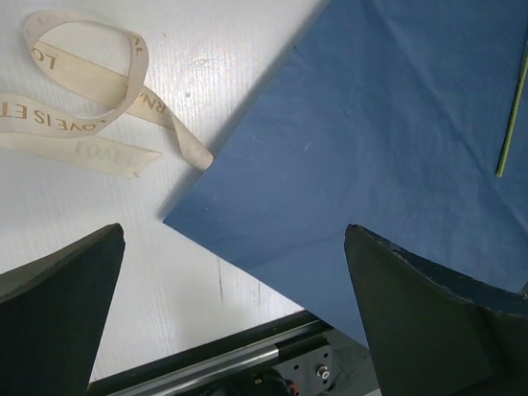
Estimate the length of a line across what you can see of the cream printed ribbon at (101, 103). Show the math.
Physical size ≈ 10.2 cm
Edge pixels: (86, 167), (120, 27)
Size in the image = √((120 − 86)² + (167 − 27)²) = 144 px
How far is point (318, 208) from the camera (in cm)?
37.1
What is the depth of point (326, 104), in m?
0.340
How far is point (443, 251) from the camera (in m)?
0.472
